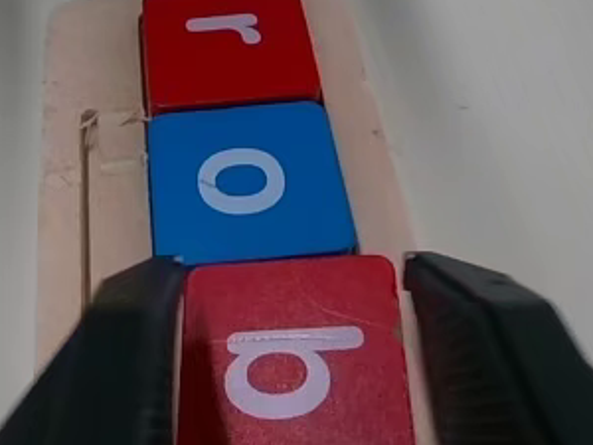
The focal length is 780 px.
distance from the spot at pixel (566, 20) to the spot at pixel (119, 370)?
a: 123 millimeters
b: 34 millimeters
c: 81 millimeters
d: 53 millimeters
a
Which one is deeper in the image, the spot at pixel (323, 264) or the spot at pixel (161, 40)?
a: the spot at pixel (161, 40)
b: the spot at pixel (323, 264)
a
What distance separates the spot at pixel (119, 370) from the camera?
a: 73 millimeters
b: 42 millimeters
a
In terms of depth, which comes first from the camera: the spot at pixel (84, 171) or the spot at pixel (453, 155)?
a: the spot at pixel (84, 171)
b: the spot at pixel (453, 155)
a
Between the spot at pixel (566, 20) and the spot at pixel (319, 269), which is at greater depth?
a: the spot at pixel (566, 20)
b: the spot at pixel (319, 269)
a
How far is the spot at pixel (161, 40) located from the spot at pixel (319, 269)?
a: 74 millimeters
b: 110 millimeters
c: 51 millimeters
c
